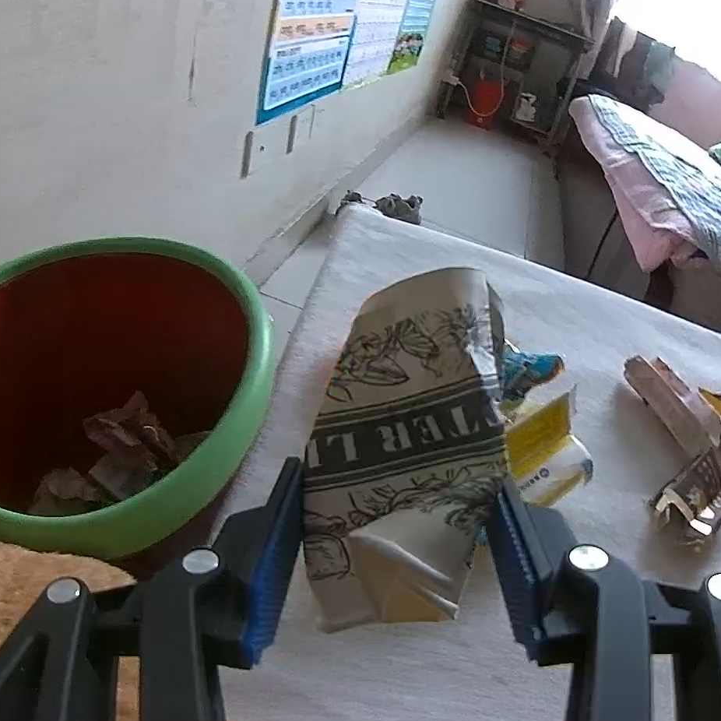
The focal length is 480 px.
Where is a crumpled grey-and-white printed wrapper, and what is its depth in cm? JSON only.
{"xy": [408, 441], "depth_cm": 11.1}
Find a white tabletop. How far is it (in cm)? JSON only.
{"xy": [416, 701], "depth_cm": 17.9}
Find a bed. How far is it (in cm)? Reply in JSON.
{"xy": [673, 186], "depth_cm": 83.8}
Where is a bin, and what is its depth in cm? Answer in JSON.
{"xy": [89, 396], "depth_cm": 36.7}
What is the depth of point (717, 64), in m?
2.05
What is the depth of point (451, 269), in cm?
12.0
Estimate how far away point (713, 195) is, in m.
1.01
